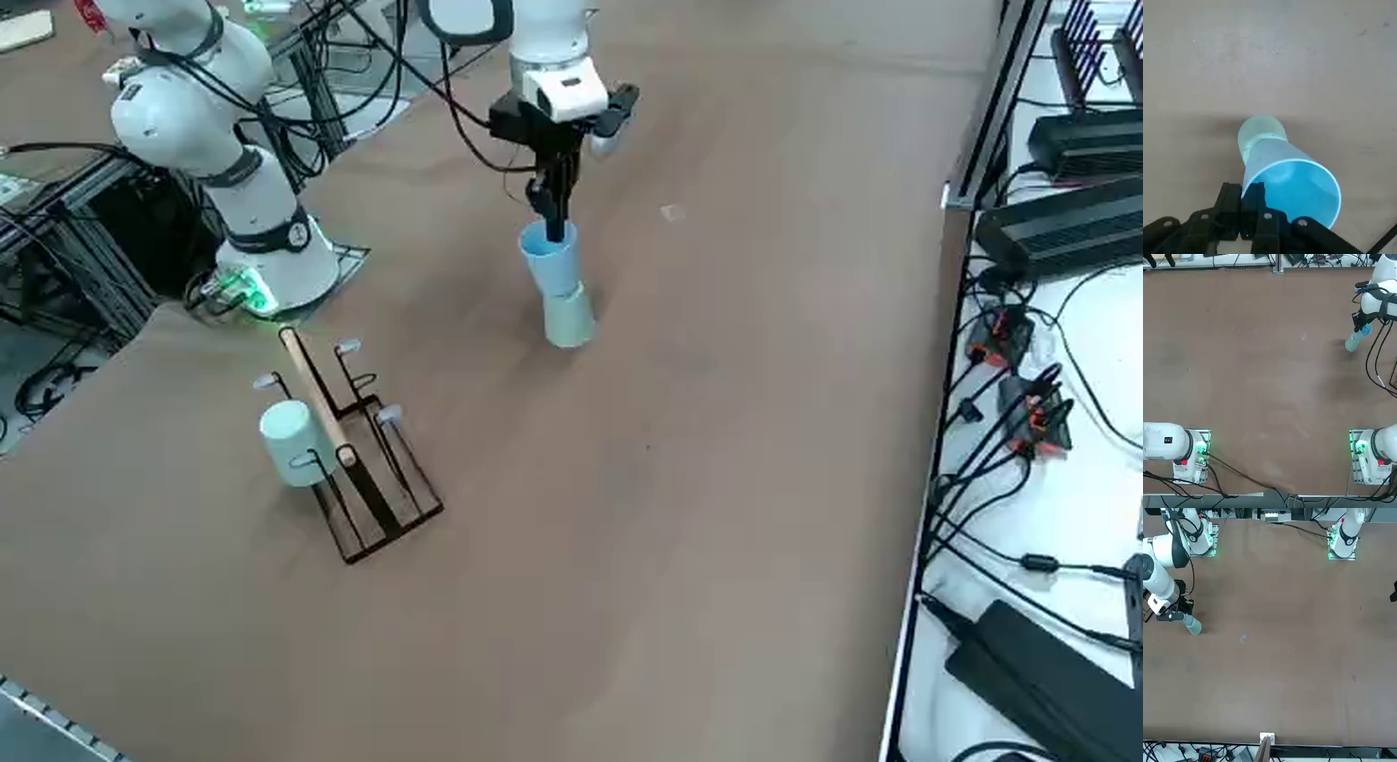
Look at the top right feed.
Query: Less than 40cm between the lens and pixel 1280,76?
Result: Yes
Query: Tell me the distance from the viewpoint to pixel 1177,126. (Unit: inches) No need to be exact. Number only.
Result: 12
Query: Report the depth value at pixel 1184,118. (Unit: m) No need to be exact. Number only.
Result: 0.30
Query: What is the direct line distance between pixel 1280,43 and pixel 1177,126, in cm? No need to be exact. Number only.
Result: 19
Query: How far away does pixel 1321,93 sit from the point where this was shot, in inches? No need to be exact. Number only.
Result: 12
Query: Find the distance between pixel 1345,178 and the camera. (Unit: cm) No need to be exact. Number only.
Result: 34
